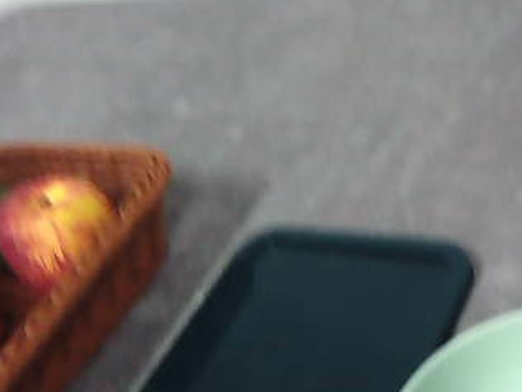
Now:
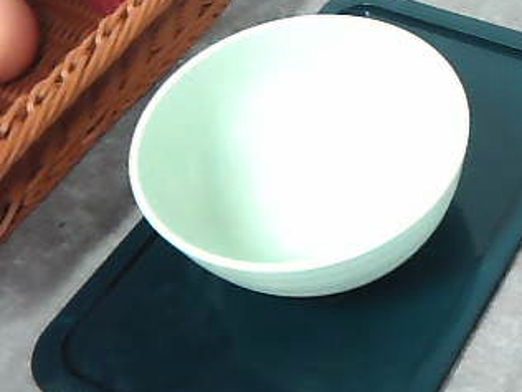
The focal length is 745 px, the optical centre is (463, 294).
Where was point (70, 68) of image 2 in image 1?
[3, 360]
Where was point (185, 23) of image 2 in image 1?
[119, 292]
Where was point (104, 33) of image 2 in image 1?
[32, 324]
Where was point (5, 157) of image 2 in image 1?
out of view
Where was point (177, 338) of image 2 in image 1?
out of view
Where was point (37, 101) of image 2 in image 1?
out of view
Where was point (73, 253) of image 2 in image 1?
out of view
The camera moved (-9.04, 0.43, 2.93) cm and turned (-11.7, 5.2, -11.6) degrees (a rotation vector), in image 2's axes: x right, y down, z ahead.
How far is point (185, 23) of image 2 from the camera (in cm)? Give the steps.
Same point in image 1: (119, 292)
Lens distortion: small
Corrected for the turn = (119, 292) rotated by (11.7, -5.2, 11.6) degrees = (45, 52)
Disparity in x = 45 - 185 = -140 px
Pixels from centre = 45 - 463 = -418 px
Depth = (focal length * move right - pixels from centre * move ahead) / disparity = (745 * (-9.04) - (-418) * 2.93) / (-140) = (-6734.8 - (-1224.74)) / (-140) = -5510.06 / (-140) = 39.4 cm
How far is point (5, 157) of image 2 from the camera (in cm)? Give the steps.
Same point in image 1: out of view, so can't triangulate
Depth by eye ~ 30.7 cm
